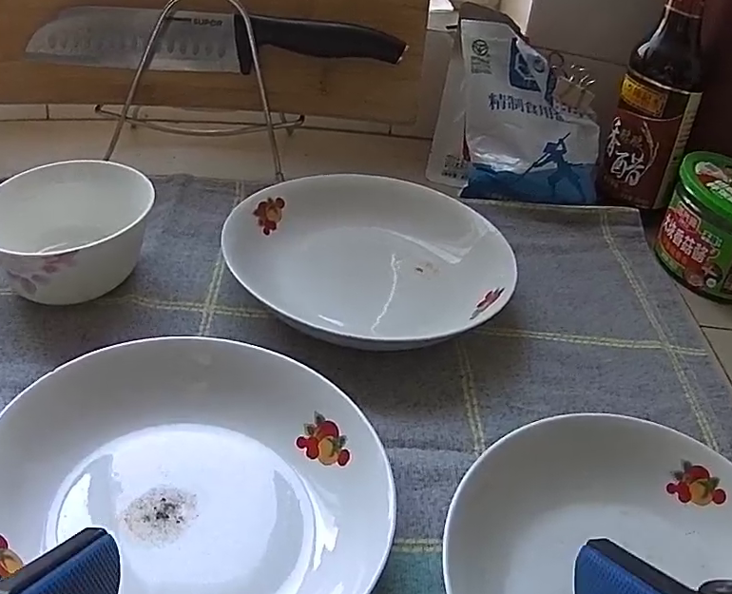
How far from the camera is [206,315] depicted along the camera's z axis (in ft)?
1.346

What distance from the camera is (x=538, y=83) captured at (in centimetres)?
56.2

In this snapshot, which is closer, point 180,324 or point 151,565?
point 151,565

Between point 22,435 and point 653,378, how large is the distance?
357 mm

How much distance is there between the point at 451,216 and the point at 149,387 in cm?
24.4

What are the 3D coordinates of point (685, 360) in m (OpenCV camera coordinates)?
(0.211, 0.038, 0.435)

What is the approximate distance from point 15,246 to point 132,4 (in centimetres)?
22.3

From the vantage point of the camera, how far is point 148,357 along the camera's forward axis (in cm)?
33.4

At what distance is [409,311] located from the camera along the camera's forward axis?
0.430 m

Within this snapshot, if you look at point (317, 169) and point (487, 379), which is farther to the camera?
point (317, 169)

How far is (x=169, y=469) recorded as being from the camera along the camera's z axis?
308mm

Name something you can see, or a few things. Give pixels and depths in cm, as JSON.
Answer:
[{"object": "back plate", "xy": [370, 262], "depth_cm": 46.5}]

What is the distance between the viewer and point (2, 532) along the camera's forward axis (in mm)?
252

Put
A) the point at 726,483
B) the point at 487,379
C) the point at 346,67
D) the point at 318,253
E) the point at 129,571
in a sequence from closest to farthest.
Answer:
the point at 129,571 → the point at 726,483 → the point at 487,379 → the point at 318,253 → the point at 346,67

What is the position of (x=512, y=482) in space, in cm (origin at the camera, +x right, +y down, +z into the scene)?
(6.8, 8.4, 31.2)

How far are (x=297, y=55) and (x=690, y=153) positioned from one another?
33.2 centimetres

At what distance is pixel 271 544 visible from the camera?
284 millimetres

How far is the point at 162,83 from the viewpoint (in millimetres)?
521
